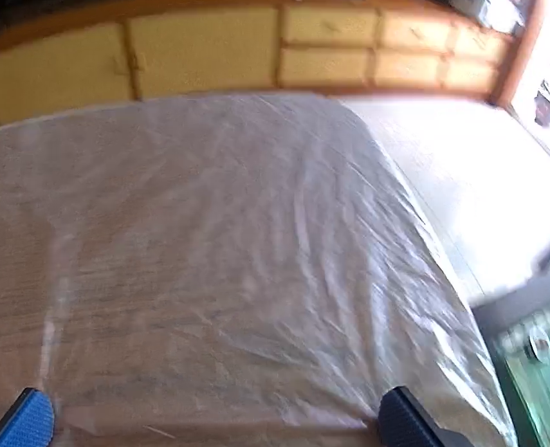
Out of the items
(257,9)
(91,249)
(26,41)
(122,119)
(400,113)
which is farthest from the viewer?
(400,113)

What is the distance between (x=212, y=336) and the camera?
0.116 m

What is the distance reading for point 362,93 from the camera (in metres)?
1.813

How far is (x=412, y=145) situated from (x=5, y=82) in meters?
1.608

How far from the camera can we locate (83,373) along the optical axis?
102 mm

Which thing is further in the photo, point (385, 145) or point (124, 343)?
point (385, 145)

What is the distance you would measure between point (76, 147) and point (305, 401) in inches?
5.97

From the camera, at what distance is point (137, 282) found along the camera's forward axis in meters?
0.126

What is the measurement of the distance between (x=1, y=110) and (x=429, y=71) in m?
1.936

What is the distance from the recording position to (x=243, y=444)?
0.311ft

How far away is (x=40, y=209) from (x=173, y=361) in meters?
0.089

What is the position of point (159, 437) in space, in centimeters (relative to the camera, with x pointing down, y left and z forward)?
(5.8, 3.0, 9.3)

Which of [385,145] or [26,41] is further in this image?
[385,145]

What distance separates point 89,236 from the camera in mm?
137

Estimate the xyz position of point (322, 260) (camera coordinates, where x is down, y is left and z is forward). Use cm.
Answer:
(1.3, -1.7, 14.1)

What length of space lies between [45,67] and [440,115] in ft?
5.746

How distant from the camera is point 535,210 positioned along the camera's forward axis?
1451 mm

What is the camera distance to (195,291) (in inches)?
4.98

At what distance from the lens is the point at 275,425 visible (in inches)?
3.93

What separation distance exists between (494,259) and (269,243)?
1324mm

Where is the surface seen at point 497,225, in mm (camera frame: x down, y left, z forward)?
(-25, -847, 1341)

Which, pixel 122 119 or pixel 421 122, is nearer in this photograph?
pixel 122 119

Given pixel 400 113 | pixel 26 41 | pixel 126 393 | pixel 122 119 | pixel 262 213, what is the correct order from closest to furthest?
pixel 126 393 → pixel 262 213 → pixel 122 119 → pixel 26 41 → pixel 400 113
